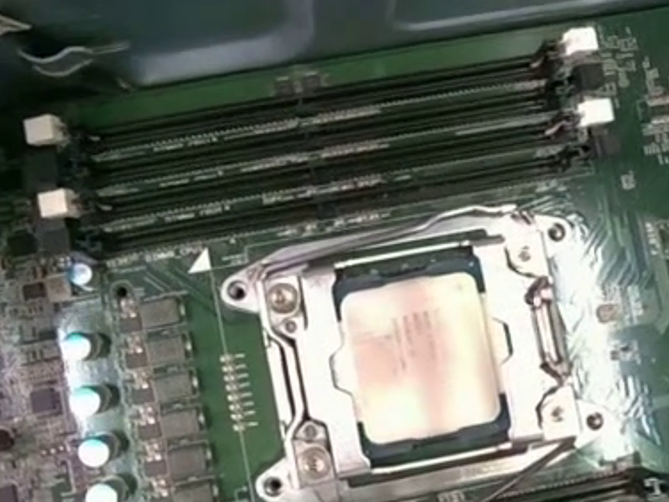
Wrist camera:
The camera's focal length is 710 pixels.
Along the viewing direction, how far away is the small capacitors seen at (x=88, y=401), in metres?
0.189 m, roughly.
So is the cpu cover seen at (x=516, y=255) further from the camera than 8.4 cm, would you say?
Yes
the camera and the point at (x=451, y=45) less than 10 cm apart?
No
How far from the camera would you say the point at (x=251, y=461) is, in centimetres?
Around 19.5 cm.
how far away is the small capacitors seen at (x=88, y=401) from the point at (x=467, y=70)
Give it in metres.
I'd say 0.141 m.
